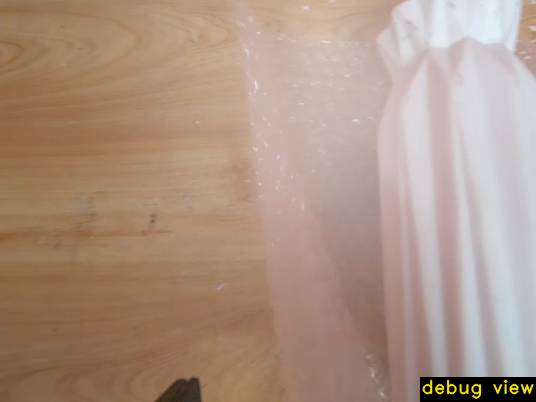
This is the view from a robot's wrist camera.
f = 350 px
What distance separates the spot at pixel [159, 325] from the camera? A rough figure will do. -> approximately 22 cm
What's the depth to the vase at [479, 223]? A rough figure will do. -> approximately 11 cm
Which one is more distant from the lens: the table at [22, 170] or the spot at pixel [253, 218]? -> the table at [22, 170]
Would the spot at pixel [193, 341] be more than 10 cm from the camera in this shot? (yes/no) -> yes
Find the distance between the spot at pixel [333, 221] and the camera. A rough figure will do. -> approximately 20 cm
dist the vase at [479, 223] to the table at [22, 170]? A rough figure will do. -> approximately 27 cm
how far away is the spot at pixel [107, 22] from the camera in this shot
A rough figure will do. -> approximately 27 cm
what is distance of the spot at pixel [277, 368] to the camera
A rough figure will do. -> approximately 19 cm
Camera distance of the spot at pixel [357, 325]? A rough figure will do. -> approximately 19 cm
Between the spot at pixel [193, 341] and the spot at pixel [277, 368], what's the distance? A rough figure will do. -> approximately 5 cm
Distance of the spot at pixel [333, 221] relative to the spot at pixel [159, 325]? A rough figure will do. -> approximately 11 cm
